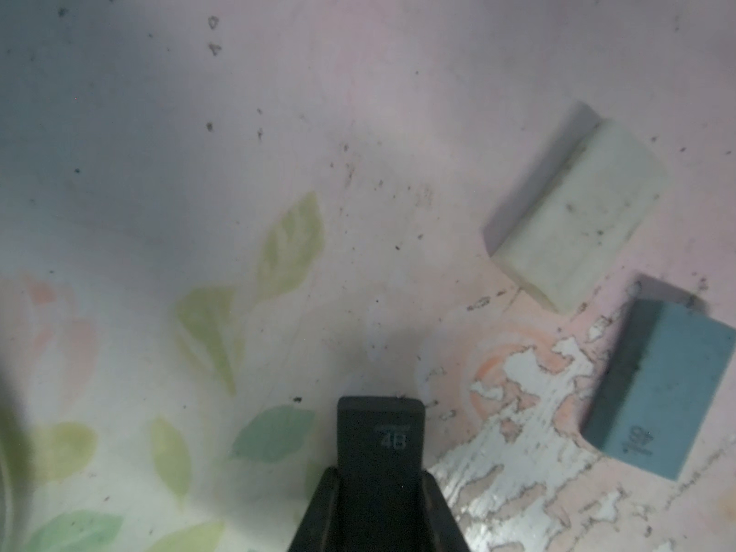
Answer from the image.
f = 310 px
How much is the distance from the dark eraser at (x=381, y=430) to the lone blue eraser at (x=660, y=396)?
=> Roughly 78 millimetres in a straight line.
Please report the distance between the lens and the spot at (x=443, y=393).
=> Its depth is about 92 millimetres.
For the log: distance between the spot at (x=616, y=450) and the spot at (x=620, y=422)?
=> Somewhere around 8 millimetres.
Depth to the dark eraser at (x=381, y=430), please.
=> Somewhere near 84 millimetres.
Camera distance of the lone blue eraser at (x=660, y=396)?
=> About 83 millimetres.
